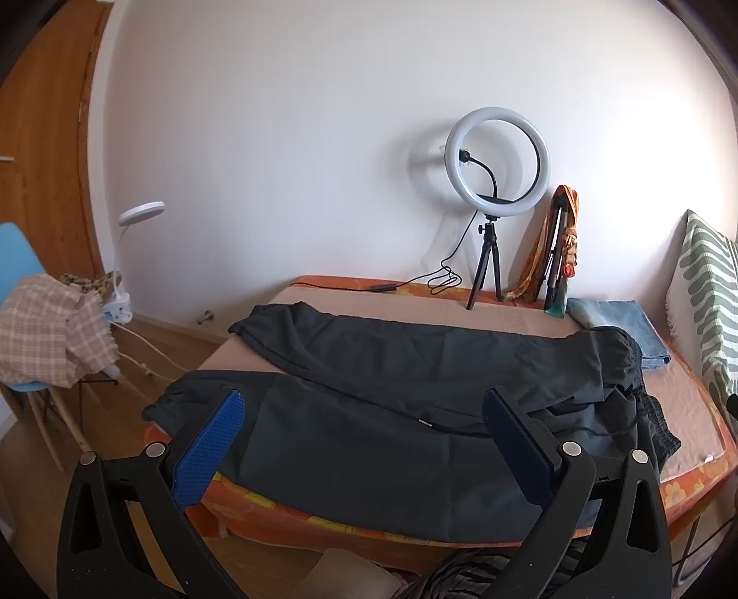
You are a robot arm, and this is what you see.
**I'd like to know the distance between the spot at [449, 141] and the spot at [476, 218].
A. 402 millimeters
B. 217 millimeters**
B.

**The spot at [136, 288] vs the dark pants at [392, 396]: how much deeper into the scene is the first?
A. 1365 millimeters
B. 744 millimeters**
B.

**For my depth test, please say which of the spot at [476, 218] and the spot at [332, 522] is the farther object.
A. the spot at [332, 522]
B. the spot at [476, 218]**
B.

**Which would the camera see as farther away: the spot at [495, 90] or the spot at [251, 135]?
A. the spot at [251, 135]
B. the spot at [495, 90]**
A.

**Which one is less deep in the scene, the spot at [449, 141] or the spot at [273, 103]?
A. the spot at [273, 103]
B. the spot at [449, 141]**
B.

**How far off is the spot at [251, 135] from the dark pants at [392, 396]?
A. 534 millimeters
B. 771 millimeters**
B.

